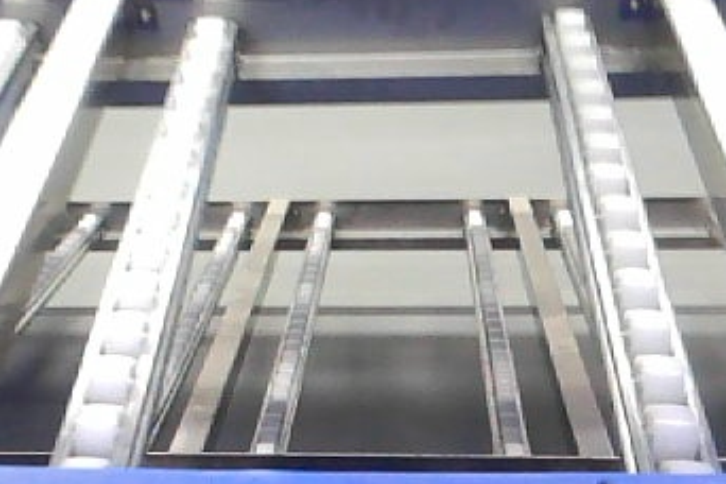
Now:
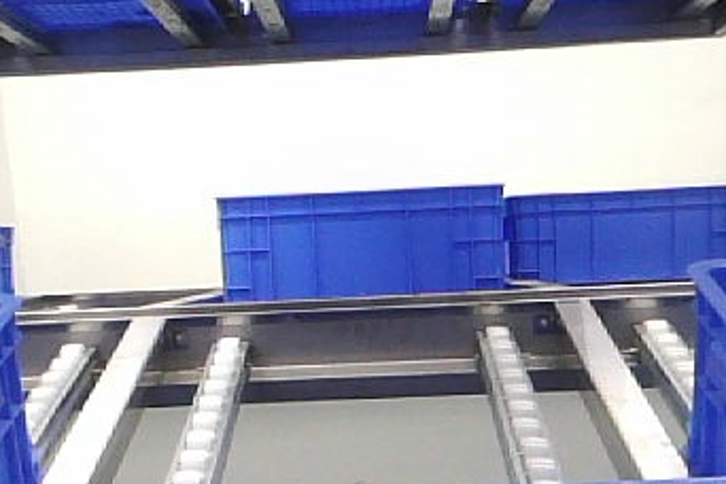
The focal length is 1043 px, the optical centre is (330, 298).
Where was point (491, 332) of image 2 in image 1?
[562, 18]
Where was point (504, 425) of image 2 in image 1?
[574, 162]
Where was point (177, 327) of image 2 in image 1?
[141, 1]
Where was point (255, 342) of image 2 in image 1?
[247, 24]
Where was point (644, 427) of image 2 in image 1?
out of view
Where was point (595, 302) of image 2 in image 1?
out of view
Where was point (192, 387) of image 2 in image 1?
[162, 85]
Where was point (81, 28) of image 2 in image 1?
out of view
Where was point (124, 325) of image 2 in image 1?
out of view
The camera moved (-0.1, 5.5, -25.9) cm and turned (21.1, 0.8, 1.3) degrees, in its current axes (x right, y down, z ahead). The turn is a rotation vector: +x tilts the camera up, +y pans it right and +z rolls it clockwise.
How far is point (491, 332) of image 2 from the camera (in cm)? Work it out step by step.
Same point in image 1: (562, 18)
Lens distortion: small
With the camera's turn undone = (562, 18) rotated by (-21.1, -0.8, -1.3) degrees = (538, 404)
Disparity in y = 404 - 332 = 72 px
Pixels from centre = 404 - 298 = 106 px
Depth = (focal length * move down - pixels from centre * move ahead) / disparity = (1043 * 5.5 - 106 * (-25.9)) / 72 = (5736.5 - (-2745.4)) / 72 = 8481.9 / 72 = 117.8 cm
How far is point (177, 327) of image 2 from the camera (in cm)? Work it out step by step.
Same point in image 1: (141, 1)
Lens distortion: small
With the camera's turn undone = (141, 1) rotated by (-21.1, -0.8, -1.3) degrees = (130, 397)
Disparity in y = 397 - 327 = 70 px
Pixels from centre = 397 - 298 = 99 px
Depth = (focal length * move down - pixels from centre * move ahead) / disparity = (1043 * 5.5 - 99 * (-25.9)) / 70 = (5736.5 - (-2564.1)) / 70 = 8300.6 / 70 = 118.6 cm
